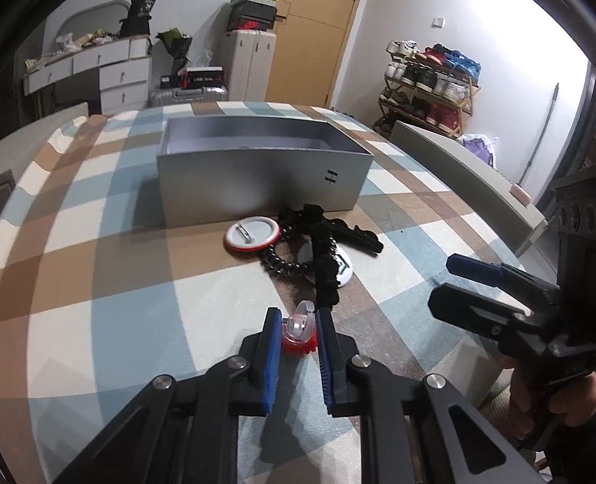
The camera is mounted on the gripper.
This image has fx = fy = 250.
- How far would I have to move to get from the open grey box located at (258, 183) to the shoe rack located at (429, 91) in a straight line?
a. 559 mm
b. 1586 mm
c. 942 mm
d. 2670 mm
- b
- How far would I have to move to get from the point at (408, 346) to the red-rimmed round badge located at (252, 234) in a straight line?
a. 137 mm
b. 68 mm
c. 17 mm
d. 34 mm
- a
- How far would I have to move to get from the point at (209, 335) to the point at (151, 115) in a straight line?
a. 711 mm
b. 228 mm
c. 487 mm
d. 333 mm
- c
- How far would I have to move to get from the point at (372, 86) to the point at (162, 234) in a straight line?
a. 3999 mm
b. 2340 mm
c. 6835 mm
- b
